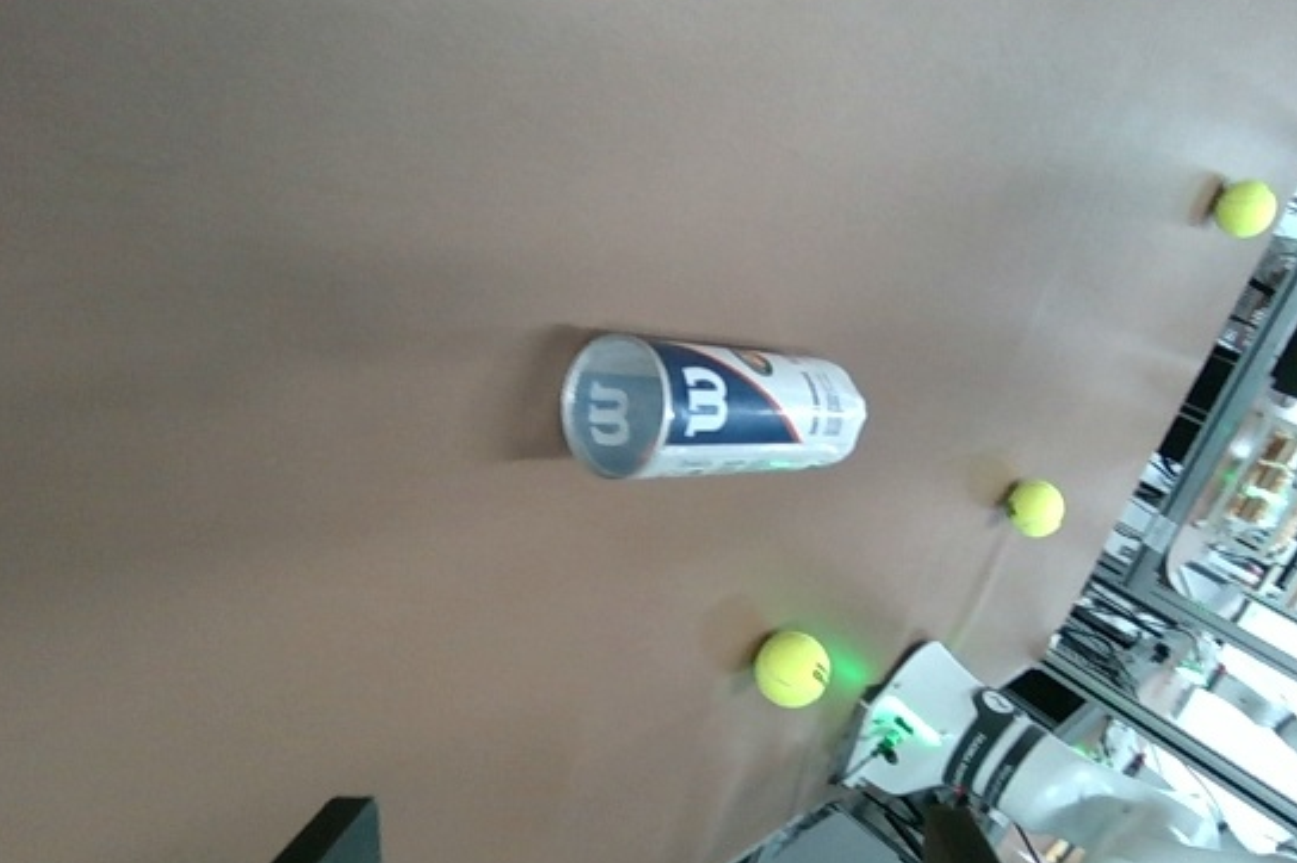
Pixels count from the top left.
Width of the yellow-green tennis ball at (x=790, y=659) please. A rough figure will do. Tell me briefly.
Around 65 millimeters, I'd say.

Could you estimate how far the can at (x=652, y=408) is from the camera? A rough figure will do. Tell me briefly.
Around 484 millimeters.

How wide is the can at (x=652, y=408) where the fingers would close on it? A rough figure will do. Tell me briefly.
72 millimeters or so.

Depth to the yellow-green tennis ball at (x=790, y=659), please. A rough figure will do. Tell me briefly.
The camera is 807 millimeters from the yellow-green tennis ball at (x=790, y=659).

